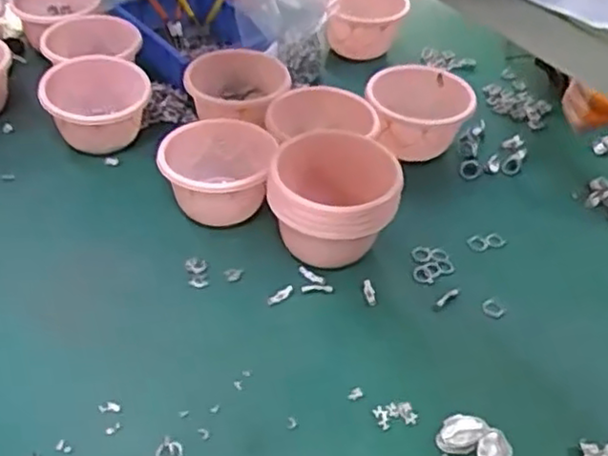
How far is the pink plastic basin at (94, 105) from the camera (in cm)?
98.5
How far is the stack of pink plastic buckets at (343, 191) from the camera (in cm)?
83.8
